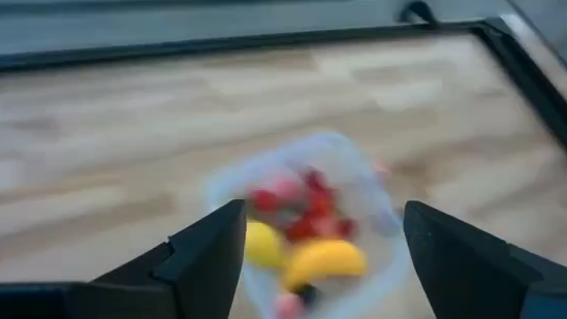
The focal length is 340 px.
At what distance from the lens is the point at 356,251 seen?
1.278 ft

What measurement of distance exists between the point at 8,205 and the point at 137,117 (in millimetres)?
158

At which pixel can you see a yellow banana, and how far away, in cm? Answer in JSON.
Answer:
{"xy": [323, 261], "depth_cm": 37.4}

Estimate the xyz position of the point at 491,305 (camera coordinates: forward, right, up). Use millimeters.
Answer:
(66, 42, -29)

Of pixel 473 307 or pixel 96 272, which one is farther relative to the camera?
pixel 96 272

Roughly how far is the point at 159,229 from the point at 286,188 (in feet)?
0.502

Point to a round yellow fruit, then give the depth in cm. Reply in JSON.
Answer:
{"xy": [262, 245], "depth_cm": 35.3}

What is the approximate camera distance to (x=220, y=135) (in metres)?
0.440

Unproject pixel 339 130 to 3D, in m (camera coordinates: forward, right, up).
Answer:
(0.496, 0.083, 0.043)

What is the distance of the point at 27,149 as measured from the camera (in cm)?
37.2

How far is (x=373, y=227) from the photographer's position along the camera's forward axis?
44.2cm

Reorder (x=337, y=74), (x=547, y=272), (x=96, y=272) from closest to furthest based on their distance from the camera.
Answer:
(x=547, y=272)
(x=96, y=272)
(x=337, y=74)

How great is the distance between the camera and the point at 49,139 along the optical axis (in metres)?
0.381

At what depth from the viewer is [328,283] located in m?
0.401

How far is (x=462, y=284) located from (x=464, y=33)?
0.811m

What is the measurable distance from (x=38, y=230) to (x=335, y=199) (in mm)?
331

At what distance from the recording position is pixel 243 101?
47.0 centimetres

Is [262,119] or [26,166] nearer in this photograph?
[26,166]

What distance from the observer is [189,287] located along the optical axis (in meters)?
0.064
